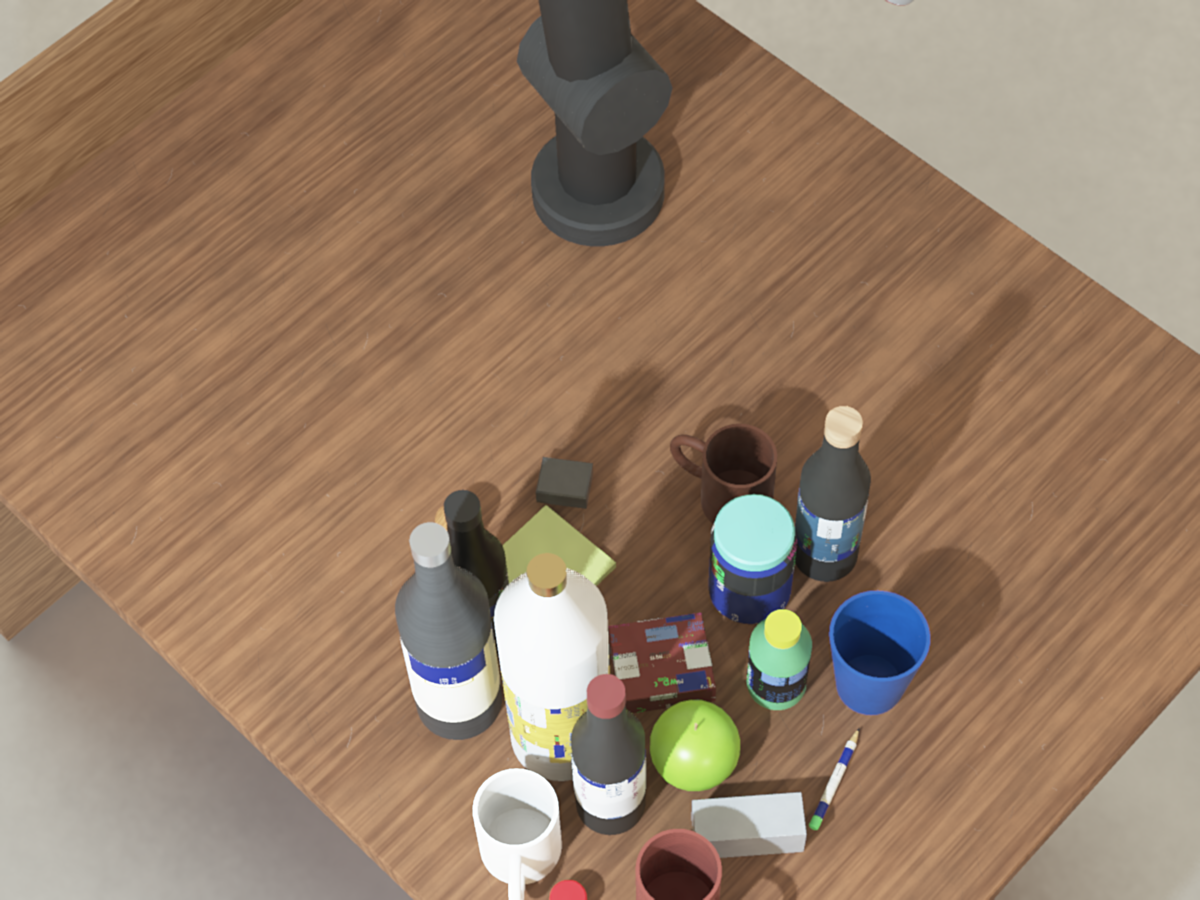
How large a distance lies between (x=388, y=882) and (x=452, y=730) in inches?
27.43

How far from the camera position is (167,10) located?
2.198 metres

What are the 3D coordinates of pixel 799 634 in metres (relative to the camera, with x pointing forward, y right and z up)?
(1.846, 0.167, -0.154)

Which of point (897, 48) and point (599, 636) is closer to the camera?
point (599, 636)

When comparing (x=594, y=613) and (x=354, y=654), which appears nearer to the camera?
(x=594, y=613)

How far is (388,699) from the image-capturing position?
1.945 m

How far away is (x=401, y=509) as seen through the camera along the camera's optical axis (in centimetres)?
204.1

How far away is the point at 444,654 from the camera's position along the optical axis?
1773 millimetres

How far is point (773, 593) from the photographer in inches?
75.77

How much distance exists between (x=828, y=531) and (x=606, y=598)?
0.217 metres

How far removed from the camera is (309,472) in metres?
2.063

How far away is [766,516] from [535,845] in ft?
1.133

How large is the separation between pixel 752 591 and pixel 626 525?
16.7cm

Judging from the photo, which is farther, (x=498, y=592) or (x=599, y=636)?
(x=498, y=592)

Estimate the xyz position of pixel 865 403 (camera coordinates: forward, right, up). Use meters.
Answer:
(2.088, 0.251, 0.044)

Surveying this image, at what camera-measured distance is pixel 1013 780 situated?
1.895m

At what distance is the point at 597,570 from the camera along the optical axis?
1995mm
